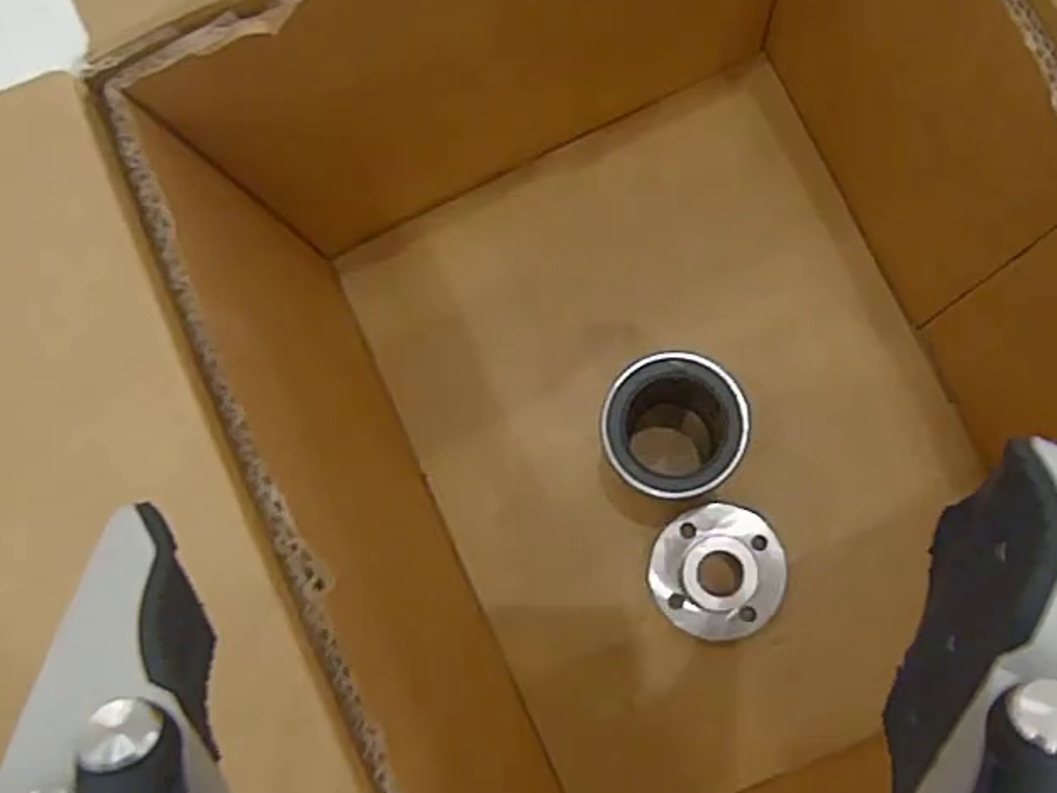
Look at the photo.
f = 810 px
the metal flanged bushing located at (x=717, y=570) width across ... 56 millimetres
